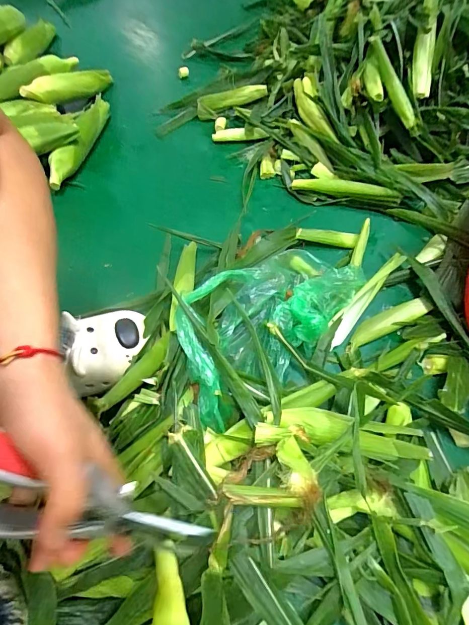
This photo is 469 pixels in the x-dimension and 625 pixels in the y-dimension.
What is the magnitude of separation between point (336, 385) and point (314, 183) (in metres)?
0.398

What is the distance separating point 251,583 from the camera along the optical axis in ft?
1.203

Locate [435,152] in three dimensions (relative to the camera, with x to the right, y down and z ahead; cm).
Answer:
(35.4, -28.1, 63.3)

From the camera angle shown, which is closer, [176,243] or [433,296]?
[433,296]

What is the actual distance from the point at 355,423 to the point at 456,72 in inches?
24.14

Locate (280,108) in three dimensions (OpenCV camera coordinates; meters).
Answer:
(0.093, -0.415, 0.732)

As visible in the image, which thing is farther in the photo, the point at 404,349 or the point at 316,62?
the point at 316,62

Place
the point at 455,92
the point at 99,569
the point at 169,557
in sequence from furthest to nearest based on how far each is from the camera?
the point at 455,92 → the point at 99,569 → the point at 169,557

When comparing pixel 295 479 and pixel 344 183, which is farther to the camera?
pixel 344 183

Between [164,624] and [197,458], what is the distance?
0.512ft

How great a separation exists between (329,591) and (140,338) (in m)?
0.360

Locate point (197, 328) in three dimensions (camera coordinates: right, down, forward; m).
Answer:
(-0.047, 0.021, 0.455)

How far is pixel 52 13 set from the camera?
1070 millimetres

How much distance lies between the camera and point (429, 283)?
0.553 metres

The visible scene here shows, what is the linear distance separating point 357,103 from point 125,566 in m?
0.789

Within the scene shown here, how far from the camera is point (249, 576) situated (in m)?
0.368

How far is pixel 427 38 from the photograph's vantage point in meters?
0.621

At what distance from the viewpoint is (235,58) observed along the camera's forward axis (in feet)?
2.877

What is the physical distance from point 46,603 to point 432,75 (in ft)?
3.092

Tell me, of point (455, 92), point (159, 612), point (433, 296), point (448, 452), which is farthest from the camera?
point (455, 92)

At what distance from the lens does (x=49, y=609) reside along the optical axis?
36.7cm

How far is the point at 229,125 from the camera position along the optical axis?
0.768m

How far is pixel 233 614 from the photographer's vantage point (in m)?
0.380
